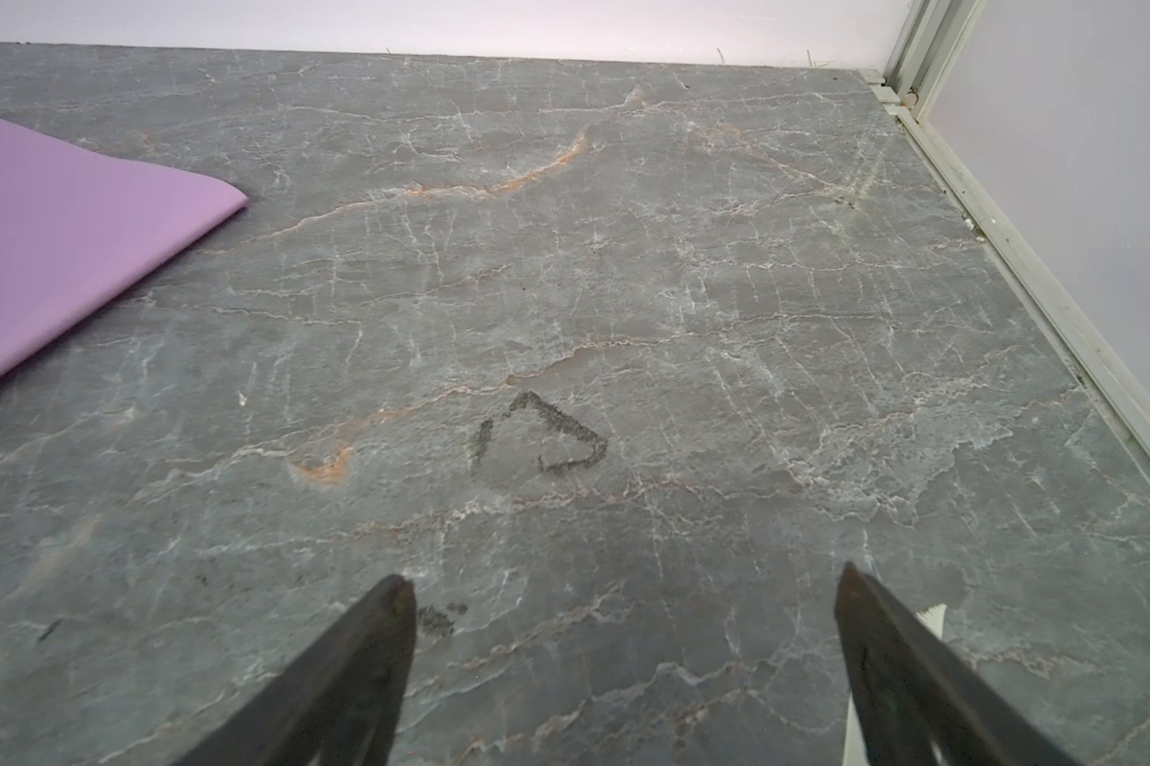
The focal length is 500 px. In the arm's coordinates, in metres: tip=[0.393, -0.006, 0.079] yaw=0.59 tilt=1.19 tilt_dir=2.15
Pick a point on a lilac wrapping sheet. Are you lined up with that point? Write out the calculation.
Lilac wrapping sheet: pixel (40, 221)
Going straight down, the gripper lands at: (614, 667)
Offset right in the image ≈ -0.275 m
Offset up in the image ≈ 0.166 m
Image right, in the arm's axes = (cos(yaw), sin(yaw)) = (cos(0.59), sin(0.59)) = (0.831, 0.556)
Image up, in the arm's axes = (-sin(yaw), cos(yaw)) = (-0.556, 0.831)
Move = offset right × image right + offset up × image up = -0.275 × (0.831, 0.556) + 0.166 × (-0.556, 0.831) = (-0.321, -0.015) m
New position = tip + move = (0.393, -0.006) + (-0.321, -0.015) = (0.072, -0.021) m
Length of the move = √((-0.321)² + (-0.015)²) = 0.321 m
Lined up (within 0.02 m)? 0.321 ≥ 0.02, so no
